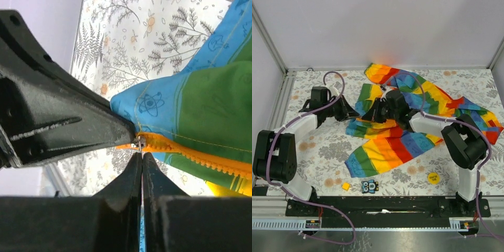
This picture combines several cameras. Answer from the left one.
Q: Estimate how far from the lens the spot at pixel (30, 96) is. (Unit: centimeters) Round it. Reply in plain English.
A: In camera coordinates, the spot at pixel (30, 96) has a depth of 15 centimeters.
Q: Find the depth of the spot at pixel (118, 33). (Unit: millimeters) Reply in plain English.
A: The distance from the camera to the spot at pixel (118, 33) is 363 millimeters.
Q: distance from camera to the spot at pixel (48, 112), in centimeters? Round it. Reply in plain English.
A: The camera is separated from the spot at pixel (48, 112) by 15 centimeters.
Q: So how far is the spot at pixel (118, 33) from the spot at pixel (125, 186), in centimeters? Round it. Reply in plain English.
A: The estimated distance from the spot at pixel (125, 186) to the spot at pixel (118, 33) is 32 centimeters.
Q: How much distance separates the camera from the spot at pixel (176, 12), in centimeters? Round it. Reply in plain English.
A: The camera is separated from the spot at pixel (176, 12) by 26 centimeters.
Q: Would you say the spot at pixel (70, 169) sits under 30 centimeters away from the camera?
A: no
